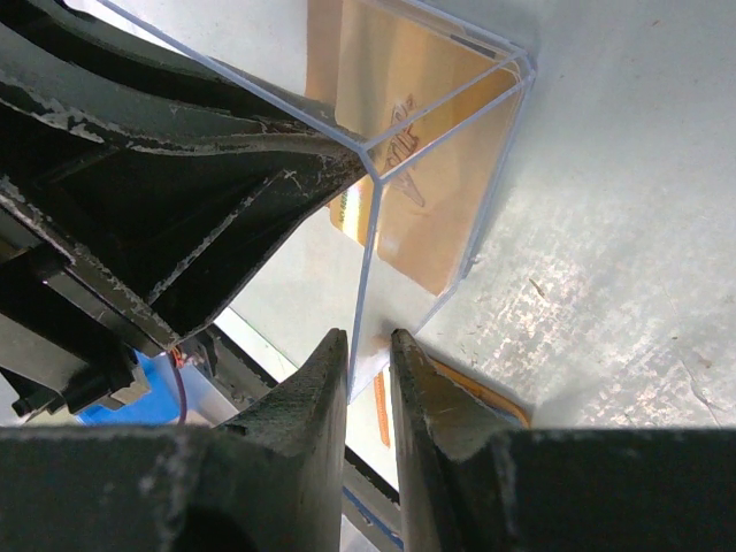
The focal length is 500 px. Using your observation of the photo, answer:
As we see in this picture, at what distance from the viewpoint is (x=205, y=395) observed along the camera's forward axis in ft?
1.883

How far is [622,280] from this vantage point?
135 millimetres

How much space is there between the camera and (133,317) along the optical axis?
0.117m

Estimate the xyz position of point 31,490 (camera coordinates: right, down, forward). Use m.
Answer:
(-0.022, 0.014, 0.032)

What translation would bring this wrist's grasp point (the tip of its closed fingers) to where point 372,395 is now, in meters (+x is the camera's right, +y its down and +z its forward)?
(0.002, 0.051, 0.135)

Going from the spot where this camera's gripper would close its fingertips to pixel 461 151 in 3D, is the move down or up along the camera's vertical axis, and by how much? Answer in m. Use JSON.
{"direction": "up", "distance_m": 0.053}

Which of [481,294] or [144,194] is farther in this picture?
[481,294]

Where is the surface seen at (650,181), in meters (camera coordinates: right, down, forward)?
(0.067, -0.022, 0.115)

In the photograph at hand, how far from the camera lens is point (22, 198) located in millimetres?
81

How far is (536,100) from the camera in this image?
4.85 inches

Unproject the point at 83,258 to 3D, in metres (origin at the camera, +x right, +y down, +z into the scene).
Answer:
(-0.055, -0.003, 0.096)

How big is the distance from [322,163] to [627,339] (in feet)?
0.338

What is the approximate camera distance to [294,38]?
0.167 m

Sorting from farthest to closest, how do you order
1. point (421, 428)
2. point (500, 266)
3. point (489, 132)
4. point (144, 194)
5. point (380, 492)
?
point (380, 492) → point (500, 266) → point (489, 132) → point (144, 194) → point (421, 428)

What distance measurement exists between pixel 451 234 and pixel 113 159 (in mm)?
104

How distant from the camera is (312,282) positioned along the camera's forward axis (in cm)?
25.7

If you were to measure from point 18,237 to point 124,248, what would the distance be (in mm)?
31

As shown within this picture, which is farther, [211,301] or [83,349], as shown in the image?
[211,301]

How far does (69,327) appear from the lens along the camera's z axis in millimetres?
112

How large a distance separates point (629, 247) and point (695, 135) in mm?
33

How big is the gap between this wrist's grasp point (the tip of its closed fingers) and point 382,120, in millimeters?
66

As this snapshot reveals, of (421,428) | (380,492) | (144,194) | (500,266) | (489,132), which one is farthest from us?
(380,492)

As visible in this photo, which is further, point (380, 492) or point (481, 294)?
point (380, 492)

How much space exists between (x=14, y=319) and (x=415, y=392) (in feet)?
0.254

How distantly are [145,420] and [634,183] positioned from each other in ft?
2.207

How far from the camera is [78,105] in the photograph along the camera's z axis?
0.263ft

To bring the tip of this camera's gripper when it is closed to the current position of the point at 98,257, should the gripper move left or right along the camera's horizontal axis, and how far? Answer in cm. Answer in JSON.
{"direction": "left", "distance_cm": 5.6}
